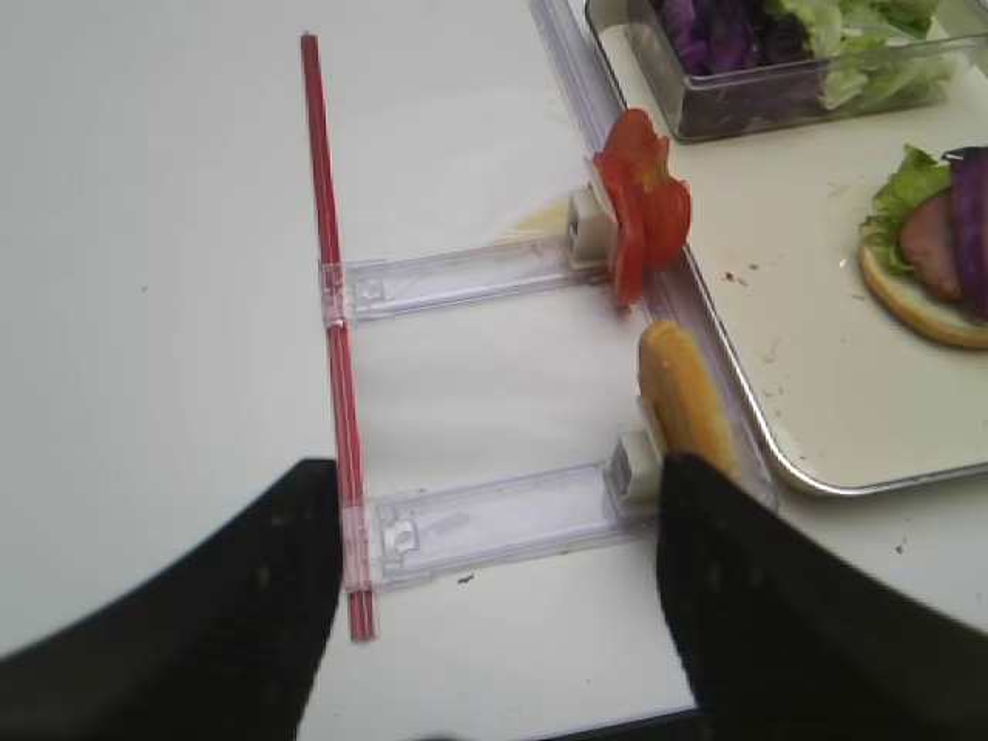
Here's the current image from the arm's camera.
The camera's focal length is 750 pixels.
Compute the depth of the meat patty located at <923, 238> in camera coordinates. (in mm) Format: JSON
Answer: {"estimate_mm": 377}
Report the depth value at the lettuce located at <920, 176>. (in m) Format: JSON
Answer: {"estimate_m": 0.406}
